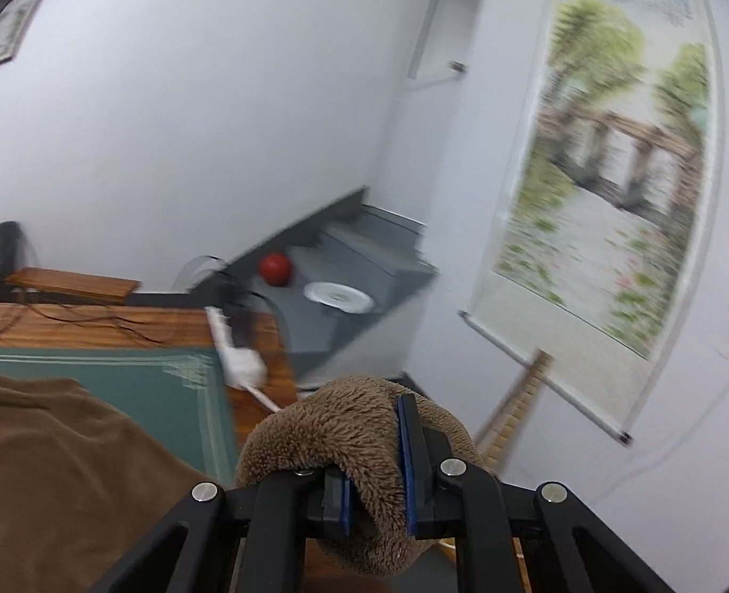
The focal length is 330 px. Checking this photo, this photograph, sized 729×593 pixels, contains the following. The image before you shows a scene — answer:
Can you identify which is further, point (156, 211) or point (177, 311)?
point (156, 211)

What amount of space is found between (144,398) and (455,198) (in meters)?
1.355

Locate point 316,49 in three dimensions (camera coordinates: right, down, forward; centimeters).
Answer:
(-31.6, -154.7, 160.6)

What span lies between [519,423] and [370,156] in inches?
72.33

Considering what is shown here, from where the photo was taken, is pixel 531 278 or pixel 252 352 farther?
pixel 531 278

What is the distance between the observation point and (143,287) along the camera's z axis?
1.709m

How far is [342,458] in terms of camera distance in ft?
0.245

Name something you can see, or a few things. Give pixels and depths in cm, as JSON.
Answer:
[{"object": "sleeve cuff", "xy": [354, 434], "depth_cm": 8.0}]

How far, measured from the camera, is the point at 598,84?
0.715 metres

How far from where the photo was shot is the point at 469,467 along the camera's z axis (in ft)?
0.228

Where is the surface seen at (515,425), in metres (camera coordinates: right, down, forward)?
(0.489, 0.414, 0.925)

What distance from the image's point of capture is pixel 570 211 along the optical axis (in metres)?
0.868

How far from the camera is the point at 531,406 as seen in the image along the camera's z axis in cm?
95.2

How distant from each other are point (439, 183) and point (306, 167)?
88.8cm

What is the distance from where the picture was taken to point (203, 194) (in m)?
1.708

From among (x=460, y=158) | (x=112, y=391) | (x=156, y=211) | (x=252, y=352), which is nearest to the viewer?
(x=112, y=391)

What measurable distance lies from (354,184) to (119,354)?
1888 mm

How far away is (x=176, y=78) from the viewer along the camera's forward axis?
1.329 metres
